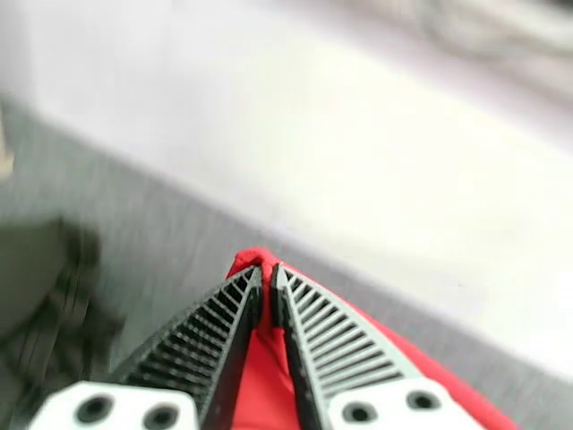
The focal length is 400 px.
depth reading for pixel column 389, row 166: 347 millimeters
distance camera to pixel column 510, row 62: 254 millimeters
camera-to-pixel column 568, row 65 distance: 234 millimeters
depth offset pixel column 376, row 218 relative to pixel column 491, row 108: 89 millimeters
